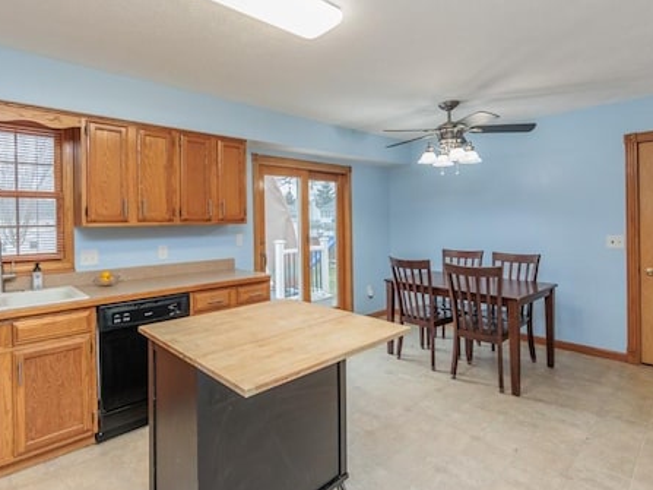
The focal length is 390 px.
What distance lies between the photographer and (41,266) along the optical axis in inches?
97.2

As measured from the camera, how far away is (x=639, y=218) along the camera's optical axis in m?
4.00

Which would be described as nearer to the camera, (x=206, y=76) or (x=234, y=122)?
(x=206, y=76)

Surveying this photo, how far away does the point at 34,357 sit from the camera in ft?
6.52

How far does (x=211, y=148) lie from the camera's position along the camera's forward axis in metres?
3.11

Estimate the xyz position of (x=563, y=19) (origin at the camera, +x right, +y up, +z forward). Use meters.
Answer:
(1.24, 1.21, 2.26)

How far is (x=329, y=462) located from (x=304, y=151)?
2981mm

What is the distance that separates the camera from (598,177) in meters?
4.18

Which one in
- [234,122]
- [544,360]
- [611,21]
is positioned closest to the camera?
[611,21]

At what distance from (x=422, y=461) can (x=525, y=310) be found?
2.07 metres

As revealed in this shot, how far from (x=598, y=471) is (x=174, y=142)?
3.32 meters

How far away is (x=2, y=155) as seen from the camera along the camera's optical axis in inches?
90.9

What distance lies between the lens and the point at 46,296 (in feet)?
7.60

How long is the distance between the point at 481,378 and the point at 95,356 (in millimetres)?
3048

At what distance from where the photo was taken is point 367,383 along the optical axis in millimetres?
3392

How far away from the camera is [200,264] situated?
3.37 meters

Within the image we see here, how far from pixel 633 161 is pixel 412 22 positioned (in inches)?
116

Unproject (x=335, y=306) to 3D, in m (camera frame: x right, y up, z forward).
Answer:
(0.06, -0.76, 5.00)

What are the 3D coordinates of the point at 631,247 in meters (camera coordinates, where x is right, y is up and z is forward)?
(2.73, -0.01, 4.04)

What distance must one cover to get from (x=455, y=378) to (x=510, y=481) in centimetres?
132

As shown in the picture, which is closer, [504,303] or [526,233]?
[504,303]

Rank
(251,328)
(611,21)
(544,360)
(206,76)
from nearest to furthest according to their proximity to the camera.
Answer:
(251,328), (611,21), (206,76), (544,360)
